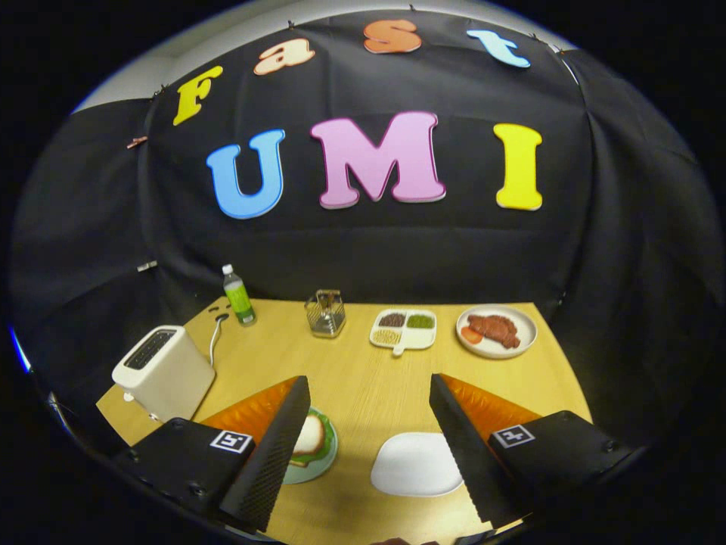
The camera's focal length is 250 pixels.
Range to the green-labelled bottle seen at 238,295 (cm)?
around 66.8 centimetres

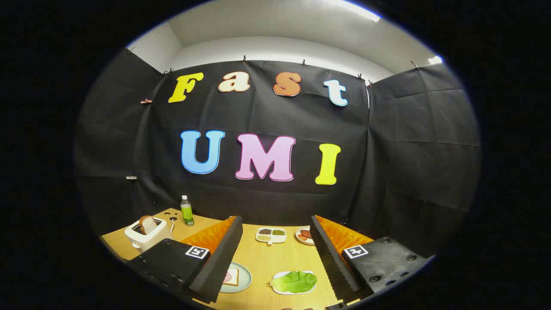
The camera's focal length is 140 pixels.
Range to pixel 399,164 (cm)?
around 69.2 centimetres

